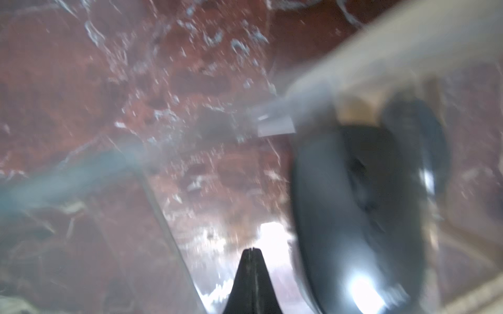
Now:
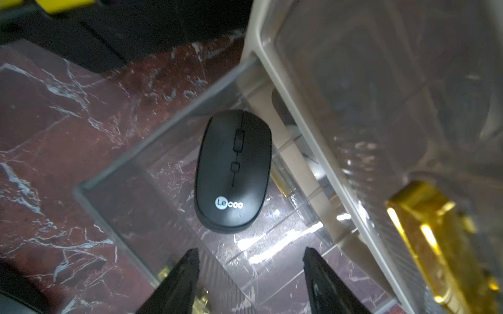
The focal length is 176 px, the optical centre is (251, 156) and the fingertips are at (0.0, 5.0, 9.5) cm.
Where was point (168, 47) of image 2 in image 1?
out of view
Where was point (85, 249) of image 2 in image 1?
[26, 207]
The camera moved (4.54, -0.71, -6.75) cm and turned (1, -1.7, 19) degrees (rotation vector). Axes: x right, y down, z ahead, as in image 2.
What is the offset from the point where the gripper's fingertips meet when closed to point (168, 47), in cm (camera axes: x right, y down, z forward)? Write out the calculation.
Match in image 1: out of view, so can't triangulate
Depth ≈ 21.9 cm
Right of the camera ≈ -10.3 cm
Down from the camera ≈ -12.7 cm
From the fingertips = (right, down, depth) - fingertips = (-10.3, -12.7, 21.9) - (0.0, 5.0, 9.5) = (-10.3, -17.7, 12.4) cm
Between the fingers? no
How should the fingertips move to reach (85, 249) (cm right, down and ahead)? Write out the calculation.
Match in image 1: (26, 207)
Lens distortion: small, but non-square pixels can throw off triangulation
Depth ≈ 22.4 cm
Right of the camera ≈ -21.1 cm
Down from the camera ≈ 11.2 cm
From the fingertips = (right, down, depth) - fingertips = (-21.1, 11.2, 22.4) - (0.0, 5.0, 9.5) = (-21.1, 6.2, 12.9) cm
Between the fingers? no
